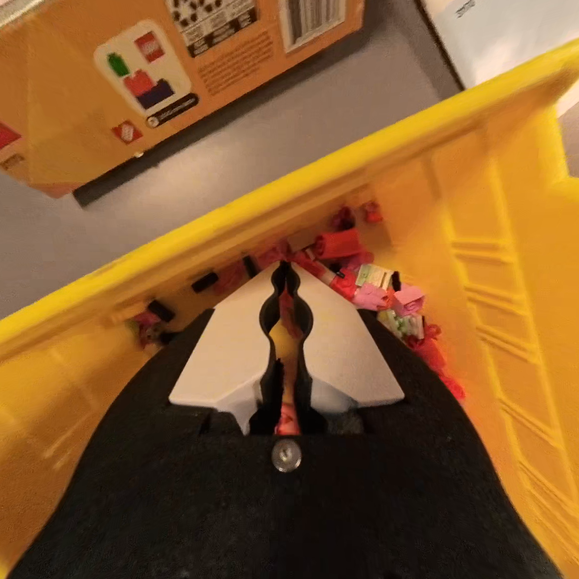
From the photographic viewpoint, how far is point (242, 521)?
4.2cm

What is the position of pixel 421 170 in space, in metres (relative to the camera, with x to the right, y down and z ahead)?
(0.058, -0.053, 0.107)

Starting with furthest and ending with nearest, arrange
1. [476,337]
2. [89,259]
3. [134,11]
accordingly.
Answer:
[89,259], [476,337], [134,11]

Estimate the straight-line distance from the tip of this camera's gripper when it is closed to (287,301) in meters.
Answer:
0.025

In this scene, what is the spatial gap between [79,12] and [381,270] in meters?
0.173

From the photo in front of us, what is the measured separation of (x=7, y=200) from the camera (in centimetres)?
14.7

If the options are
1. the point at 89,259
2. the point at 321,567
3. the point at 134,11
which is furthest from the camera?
the point at 89,259

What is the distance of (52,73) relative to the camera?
91 mm

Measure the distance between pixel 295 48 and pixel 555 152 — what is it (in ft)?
0.406

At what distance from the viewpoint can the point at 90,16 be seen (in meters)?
0.083

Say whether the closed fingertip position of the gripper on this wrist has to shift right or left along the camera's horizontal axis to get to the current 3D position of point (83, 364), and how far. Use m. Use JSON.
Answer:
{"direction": "left", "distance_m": 0.108}

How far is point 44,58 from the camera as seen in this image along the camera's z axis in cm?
8.7

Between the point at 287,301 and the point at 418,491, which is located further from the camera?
the point at 287,301

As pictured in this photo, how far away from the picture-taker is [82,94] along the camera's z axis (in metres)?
0.101

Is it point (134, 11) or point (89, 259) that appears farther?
point (89, 259)

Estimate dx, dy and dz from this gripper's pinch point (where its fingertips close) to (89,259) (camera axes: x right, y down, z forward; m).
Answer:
(-0.129, -0.004, 0.005)

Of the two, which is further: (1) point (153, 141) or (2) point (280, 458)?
(1) point (153, 141)

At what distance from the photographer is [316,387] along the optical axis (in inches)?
2.74

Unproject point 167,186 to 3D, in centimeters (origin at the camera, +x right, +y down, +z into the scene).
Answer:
(-7.5, -6.3, 14.9)

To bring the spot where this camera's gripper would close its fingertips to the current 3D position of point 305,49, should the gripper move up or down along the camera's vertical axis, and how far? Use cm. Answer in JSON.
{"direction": "up", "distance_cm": 10.9}

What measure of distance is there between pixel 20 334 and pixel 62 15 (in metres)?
0.104

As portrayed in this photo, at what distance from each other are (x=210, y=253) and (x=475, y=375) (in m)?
0.161

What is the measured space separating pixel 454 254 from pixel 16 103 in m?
0.193

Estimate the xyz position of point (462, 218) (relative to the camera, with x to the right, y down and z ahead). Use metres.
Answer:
(0.072, -0.029, 0.101)

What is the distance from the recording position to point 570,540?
0.133 meters

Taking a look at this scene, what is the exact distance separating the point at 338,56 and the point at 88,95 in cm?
12.8

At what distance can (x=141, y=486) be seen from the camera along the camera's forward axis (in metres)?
0.046
